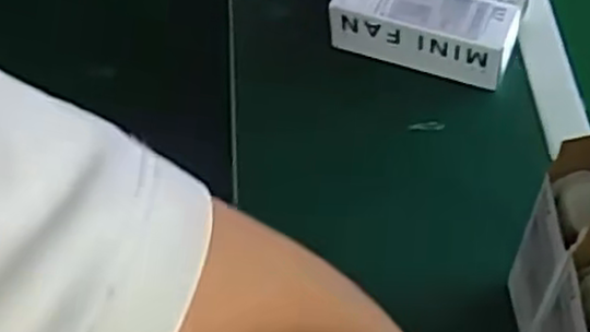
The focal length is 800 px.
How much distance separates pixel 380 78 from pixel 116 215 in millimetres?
721

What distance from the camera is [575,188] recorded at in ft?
1.72

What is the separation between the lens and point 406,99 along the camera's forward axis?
0.88m

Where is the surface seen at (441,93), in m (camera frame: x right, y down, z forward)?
(0.155, -0.076, 0.842)

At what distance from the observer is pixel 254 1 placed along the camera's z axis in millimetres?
893

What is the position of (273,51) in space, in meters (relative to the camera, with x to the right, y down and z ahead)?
(-0.022, -0.123, 0.878)

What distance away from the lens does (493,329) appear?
0.67 meters

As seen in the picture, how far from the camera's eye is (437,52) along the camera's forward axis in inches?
30.60

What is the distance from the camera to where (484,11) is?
0.76 metres

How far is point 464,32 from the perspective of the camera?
29.78 inches

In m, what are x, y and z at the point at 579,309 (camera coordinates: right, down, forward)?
(0.177, 0.089, 0.488)

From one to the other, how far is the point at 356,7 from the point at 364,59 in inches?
2.73

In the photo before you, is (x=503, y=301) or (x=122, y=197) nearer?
(x=122, y=197)

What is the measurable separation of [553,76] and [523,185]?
0.12 m

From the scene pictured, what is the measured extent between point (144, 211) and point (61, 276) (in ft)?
0.07

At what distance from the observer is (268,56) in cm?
88.0

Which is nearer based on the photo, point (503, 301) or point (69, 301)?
point (69, 301)

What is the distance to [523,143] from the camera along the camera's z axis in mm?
865

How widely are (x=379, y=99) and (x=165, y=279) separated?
0.74m
